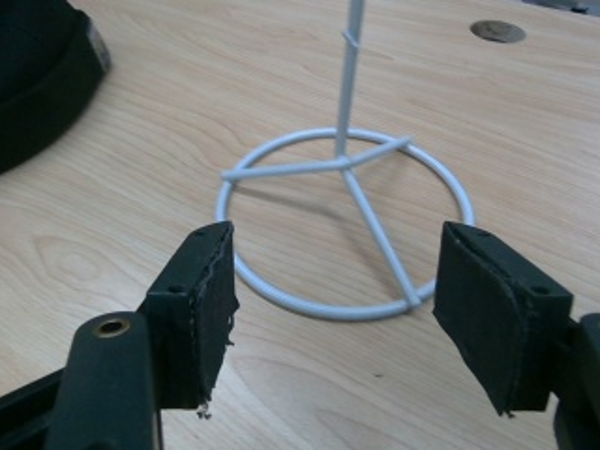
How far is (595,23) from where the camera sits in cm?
38.3

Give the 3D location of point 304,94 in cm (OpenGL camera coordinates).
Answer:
(0.4, 9.6, -30.1)

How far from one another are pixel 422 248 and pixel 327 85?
0.535ft

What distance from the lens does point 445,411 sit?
15.3 cm

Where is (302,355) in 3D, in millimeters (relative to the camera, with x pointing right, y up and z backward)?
(1, -54, -168)

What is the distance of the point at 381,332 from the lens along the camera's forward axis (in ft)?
0.572

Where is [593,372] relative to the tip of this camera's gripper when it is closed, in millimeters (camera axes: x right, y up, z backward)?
(35, -16, 52)

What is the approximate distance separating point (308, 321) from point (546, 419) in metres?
0.096

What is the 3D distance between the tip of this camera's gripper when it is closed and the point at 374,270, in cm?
8.8

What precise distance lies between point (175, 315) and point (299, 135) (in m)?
0.206

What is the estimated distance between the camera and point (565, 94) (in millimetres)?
300

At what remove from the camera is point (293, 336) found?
0.173 meters

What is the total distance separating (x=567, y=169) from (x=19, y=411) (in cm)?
28.0

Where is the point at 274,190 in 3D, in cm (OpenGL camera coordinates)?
(-1.4, 2.0, -23.2)

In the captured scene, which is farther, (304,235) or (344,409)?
(304,235)

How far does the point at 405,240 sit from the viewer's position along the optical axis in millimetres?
207

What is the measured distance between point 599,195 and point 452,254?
0.190 m

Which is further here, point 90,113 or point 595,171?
point 90,113

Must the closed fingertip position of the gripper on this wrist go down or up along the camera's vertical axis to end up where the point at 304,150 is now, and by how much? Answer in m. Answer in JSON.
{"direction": "up", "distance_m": 0.053}

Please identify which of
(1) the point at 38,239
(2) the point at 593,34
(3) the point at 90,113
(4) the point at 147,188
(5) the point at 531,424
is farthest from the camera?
(2) the point at 593,34

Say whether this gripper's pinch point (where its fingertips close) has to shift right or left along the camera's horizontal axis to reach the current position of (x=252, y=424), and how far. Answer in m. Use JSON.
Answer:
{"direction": "left", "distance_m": 0.027}

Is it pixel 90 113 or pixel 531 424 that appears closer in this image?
pixel 531 424

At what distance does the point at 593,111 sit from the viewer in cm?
28.5

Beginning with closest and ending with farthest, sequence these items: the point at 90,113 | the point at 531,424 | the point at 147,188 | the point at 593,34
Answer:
1. the point at 531,424
2. the point at 147,188
3. the point at 90,113
4. the point at 593,34

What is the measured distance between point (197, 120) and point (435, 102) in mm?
170

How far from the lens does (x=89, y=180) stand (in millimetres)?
239

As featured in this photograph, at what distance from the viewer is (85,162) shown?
0.250 metres
